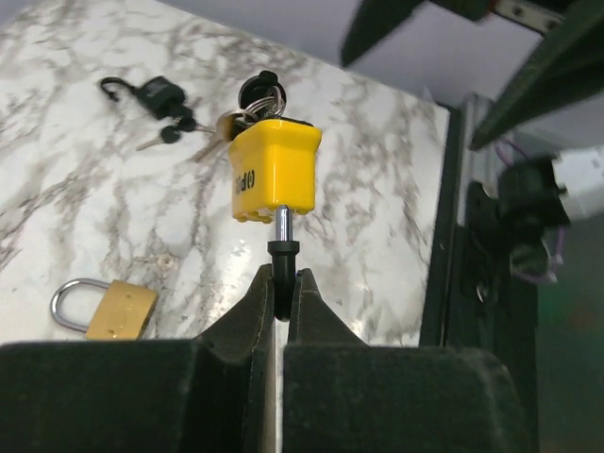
The image puts the yellow padlock near [274, 172] at a depth of 140 millimetres.
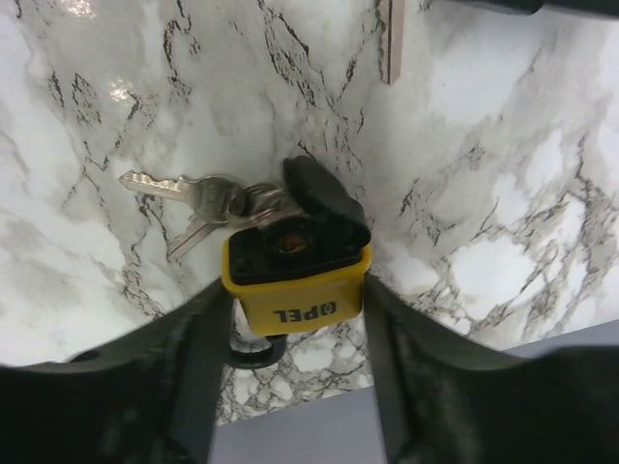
The image puts the yellow padlock near [295, 276] at a depth of 121 millimetres.
